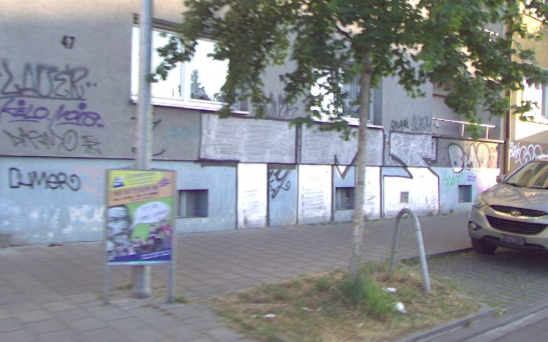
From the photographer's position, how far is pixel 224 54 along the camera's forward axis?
19.4 ft

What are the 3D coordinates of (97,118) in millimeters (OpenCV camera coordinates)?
(-2639, -757, 8058)

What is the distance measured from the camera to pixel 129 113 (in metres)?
8.46

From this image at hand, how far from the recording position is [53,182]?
7688mm

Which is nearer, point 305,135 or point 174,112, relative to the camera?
point 174,112

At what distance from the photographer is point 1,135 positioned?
23.3ft

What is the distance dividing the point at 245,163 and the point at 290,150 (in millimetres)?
1141

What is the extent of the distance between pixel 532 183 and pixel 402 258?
2.84 m

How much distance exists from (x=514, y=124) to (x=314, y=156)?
9513 millimetres

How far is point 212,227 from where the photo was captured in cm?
976

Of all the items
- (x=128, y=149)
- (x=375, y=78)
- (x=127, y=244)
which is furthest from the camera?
(x=128, y=149)

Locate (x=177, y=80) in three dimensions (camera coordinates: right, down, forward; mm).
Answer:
(-1719, -1564, 9707)

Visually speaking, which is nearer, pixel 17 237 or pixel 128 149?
pixel 17 237

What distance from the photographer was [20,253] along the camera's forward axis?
681 centimetres

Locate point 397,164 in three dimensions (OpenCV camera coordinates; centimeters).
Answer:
(299, -15, 1366)

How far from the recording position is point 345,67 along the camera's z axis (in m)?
5.24

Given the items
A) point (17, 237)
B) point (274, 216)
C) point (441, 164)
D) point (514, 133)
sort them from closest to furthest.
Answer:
point (17, 237), point (274, 216), point (441, 164), point (514, 133)

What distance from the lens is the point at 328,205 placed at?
11901 millimetres

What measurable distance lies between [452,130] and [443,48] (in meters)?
13.8

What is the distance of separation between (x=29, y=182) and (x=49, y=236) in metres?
0.81

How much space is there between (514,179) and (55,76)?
295 inches

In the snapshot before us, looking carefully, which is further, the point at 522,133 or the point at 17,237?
the point at 522,133

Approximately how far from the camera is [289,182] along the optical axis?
36.4ft
